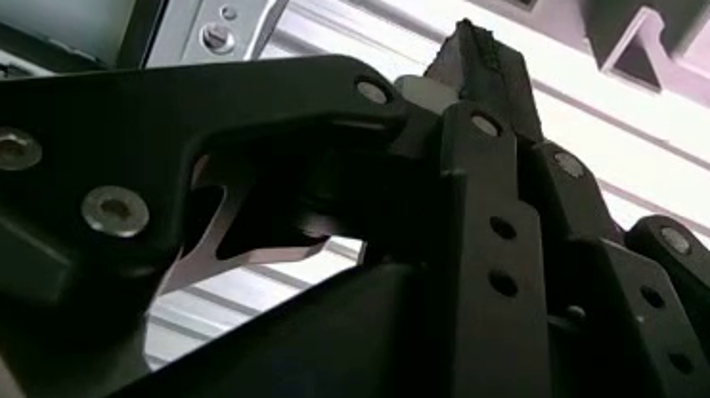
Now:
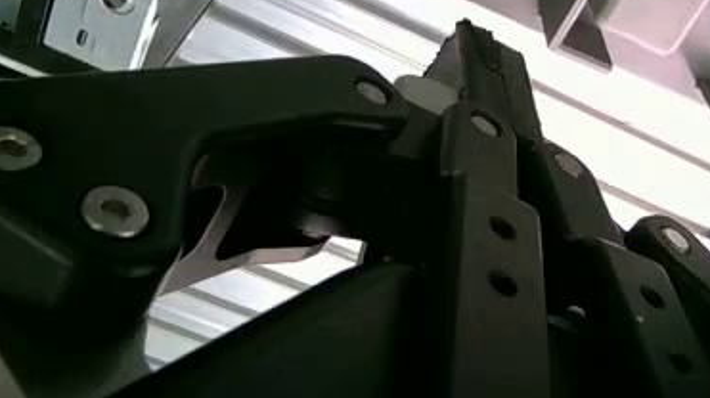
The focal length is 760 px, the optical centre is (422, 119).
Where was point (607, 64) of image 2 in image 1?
[656, 87]
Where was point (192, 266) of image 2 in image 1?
on the gripper
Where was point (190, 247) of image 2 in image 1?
on the gripper
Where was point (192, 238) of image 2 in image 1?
on the gripper
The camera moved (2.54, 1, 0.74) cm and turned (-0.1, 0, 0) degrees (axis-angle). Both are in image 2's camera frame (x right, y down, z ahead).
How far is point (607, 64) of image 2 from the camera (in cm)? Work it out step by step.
In image 1: (656, 87)
Lens distortion: small
With the camera's turn undone = (656, 87) rotated by (0.1, 0, 0) degrees = (656, 86)
Parallax in x = 656 − 607 = 49 px
Pixels from centre = 656 − 422 = 234 px
Depth = (focal length × move right − pixels from centre × move ahead) / parallax = (760 × 2.54 − 234 × 0.74) / 49 = (1930.4 − 173.16) / 49 = 1757.24 / 49 = 35.9 cm
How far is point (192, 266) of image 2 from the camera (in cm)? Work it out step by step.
In image 1: it moves with the camera, so can't triangulate
Depth ≈ 9.7 cm
